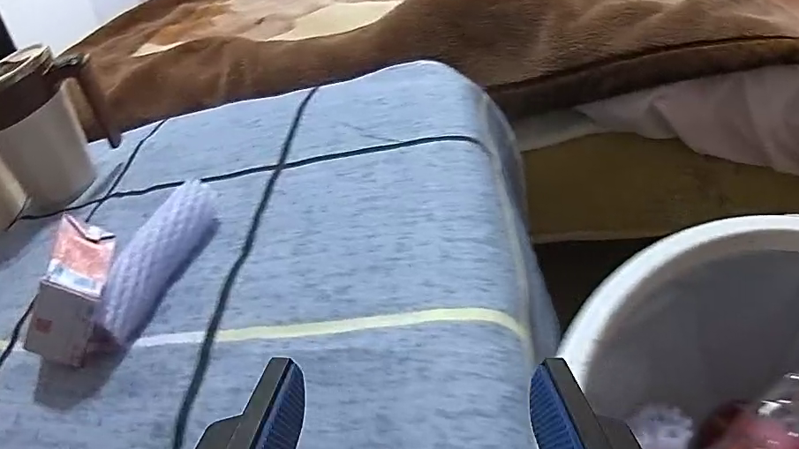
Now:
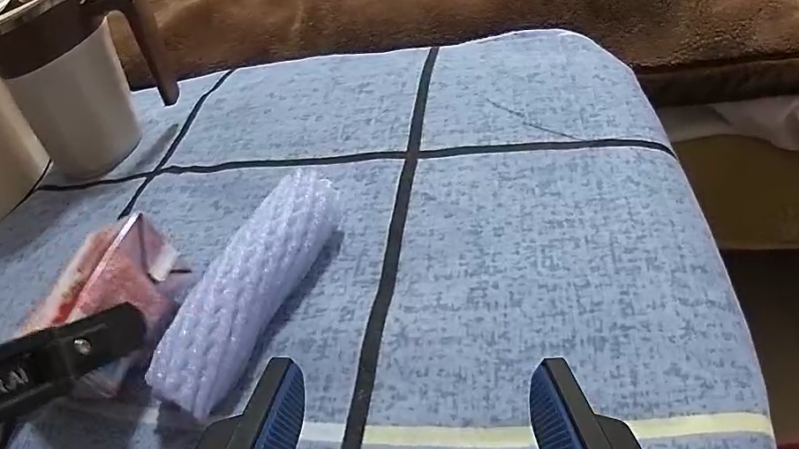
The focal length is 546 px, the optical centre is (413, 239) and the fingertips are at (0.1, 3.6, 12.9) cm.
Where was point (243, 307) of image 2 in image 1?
[145, 267]
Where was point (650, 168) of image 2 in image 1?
[449, 154]
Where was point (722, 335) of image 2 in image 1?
[474, 260]
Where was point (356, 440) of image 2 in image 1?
[211, 340]
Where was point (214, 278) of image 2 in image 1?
[128, 249]
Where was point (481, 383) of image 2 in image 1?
[290, 299]
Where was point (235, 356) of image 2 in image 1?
[141, 299]
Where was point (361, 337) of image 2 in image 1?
[223, 281]
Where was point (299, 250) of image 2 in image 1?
[185, 230]
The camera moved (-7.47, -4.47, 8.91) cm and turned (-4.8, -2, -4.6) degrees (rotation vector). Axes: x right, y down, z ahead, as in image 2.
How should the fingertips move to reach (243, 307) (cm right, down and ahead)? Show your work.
Match in image 1: (145, 267)
Lens distortion: significant, but it mostly cancels in the depth
With the camera's turn undone = (145, 267) rotated by (4.8, 2, 4.6) degrees = (169, 201)
Parallax in y = 201 - 307 = -106 px
Pixels from centre = 201 - 239 = -38 px
Depth = (focal length · move down - pixels from centre · move ahead) / parallax = (546 · (-4.47) - (-38) · 8.91) / (-106) = (-2440.62 - (-338.58)) / (-106) = -2102.04 / (-106) = 19.8 cm
Right of the camera ≈ -6.4 cm
Down from the camera ≈ 2.6 cm
Offset = (right, down, depth) - fingertips = (-6.4, 2.6, 19.8) - (0.1, 3.6, 12.9) = (-6.5, -1.0, 6.9) cm
Is that point where the fingertips would close? no
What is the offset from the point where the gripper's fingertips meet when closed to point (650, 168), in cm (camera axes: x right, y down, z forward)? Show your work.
Match in image 1: (449, 154)
Lens distortion: too large to triangulate
Depth ≈ 24.5 cm
Right of the camera ≈ 11.5 cm
Down from the camera ≈ -3.4 cm
Offset = (right, down, depth) - fingertips = (11.5, -3.4, 24.5) - (0.1, 3.6, 12.9) = (11.4, -7.0, 11.6) cm
Is that point where the fingertips would close? no
